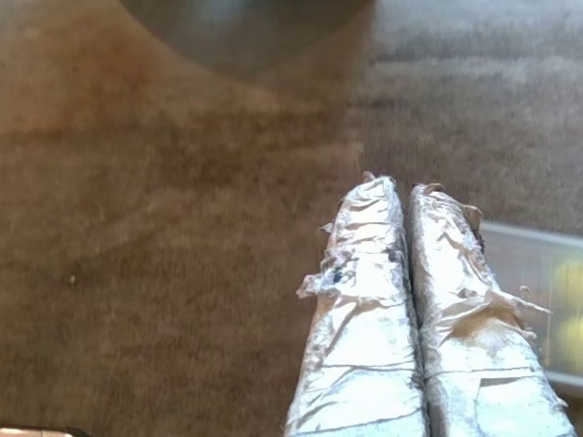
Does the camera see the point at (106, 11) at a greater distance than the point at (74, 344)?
Yes
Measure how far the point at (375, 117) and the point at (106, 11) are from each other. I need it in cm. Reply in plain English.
~52.0 cm
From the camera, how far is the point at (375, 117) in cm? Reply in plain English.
94.8 cm, roughly.
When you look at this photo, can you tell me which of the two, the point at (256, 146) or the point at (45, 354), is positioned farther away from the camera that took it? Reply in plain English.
That's the point at (256, 146).
